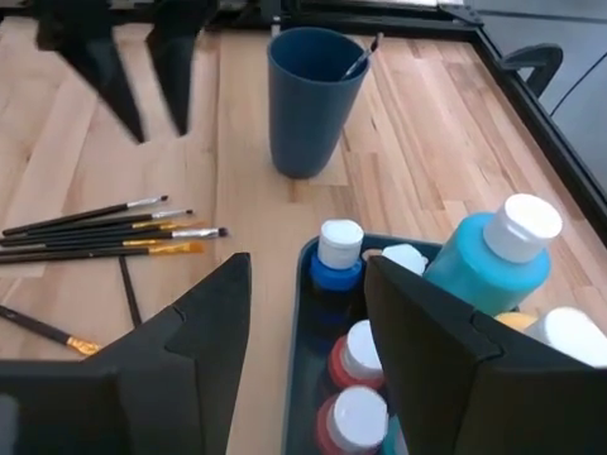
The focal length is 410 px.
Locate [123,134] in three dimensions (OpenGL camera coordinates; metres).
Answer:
(-0.193, 0.099, -0.426)

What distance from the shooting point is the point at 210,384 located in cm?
6.3

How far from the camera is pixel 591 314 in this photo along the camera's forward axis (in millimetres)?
375

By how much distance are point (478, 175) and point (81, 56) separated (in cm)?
40.5

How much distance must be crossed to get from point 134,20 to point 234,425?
54.7 cm

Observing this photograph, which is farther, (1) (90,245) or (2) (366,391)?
(1) (90,245)

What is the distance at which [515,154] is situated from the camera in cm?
49.8

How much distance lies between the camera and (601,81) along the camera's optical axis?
242.2 cm

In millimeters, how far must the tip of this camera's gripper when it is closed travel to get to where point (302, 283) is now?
178

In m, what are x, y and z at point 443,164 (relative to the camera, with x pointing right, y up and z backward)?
(0.156, 0.070, -0.469)

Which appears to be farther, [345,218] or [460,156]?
[460,156]

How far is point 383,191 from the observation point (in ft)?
1.414

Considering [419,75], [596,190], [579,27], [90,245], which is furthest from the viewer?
[579,27]

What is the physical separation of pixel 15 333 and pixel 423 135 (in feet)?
1.483

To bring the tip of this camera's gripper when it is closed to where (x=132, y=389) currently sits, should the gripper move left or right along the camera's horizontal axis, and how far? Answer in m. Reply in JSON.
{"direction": "left", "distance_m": 0.019}

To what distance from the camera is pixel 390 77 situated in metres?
0.562

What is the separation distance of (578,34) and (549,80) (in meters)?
2.777

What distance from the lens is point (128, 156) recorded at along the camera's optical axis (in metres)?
0.408

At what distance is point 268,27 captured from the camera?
0.587 m

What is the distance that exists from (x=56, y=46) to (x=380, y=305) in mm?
233

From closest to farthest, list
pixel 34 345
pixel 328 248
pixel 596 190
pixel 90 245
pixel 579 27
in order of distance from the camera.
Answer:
pixel 328 248, pixel 34 345, pixel 90 245, pixel 596 190, pixel 579 27

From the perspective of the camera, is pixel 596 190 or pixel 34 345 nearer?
pixel 34 345

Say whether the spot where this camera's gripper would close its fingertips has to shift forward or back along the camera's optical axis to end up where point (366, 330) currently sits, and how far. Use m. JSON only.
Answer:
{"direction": "forward", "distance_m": 0.112}

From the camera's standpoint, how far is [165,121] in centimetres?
44.8

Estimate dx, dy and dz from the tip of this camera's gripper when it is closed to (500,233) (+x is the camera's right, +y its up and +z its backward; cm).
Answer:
(9.4, 1.6, -9.9)

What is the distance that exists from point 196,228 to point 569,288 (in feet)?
1.137

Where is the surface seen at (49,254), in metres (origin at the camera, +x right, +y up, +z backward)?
(-0.211, -0.023, -0.326)
